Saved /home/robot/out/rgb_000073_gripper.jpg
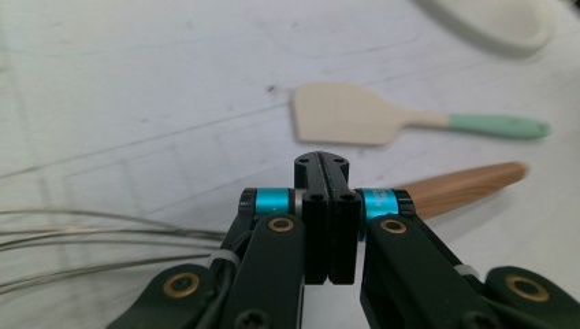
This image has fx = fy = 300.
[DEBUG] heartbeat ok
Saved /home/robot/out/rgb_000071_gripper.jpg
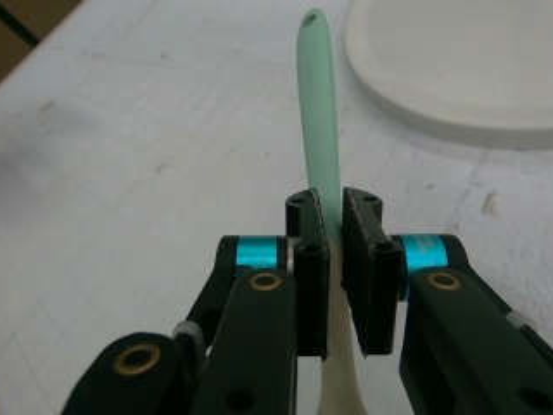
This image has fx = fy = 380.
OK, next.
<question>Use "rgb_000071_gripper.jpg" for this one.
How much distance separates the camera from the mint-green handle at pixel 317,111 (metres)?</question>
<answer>roughly 0.124 m</answer>
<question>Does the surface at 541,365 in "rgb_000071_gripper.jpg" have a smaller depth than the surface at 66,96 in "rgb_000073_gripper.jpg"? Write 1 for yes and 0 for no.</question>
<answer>1</answer>
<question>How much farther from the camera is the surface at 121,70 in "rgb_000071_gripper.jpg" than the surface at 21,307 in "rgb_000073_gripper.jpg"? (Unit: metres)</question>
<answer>0.287 m</answer>
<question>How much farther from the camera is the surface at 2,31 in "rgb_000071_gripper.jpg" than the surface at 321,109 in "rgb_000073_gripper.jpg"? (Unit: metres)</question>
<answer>1.444 m</answer>
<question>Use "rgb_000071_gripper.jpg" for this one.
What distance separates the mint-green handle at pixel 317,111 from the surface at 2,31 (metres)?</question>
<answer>roughly 2.002 m</answer>
